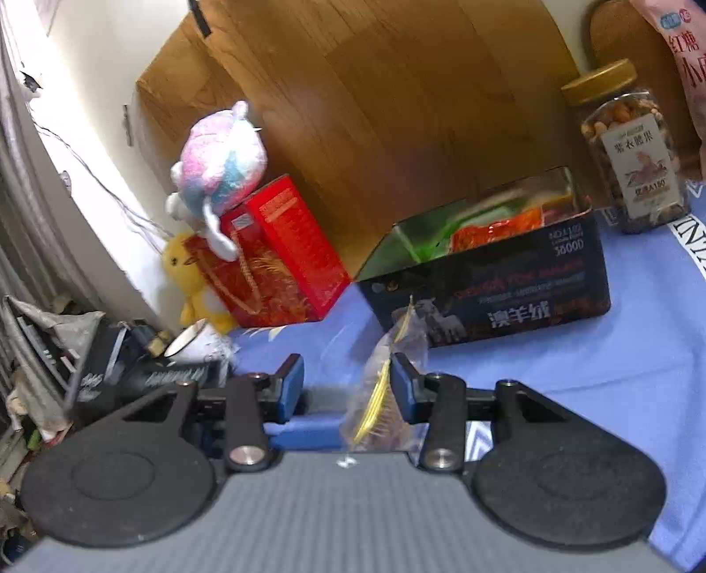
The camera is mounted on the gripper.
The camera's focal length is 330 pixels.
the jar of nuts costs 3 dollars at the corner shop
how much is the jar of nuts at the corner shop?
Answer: 3 dollars
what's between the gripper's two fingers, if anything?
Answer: a clear bag with a yellow strip
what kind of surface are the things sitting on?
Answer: a blue cloth
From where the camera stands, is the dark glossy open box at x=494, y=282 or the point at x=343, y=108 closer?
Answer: The dark glossy open box at x=494, y=282.
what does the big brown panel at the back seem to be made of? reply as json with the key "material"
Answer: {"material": "wood"}
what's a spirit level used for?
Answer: it's used to check whether a surface is perfectly horizontal or vertical.
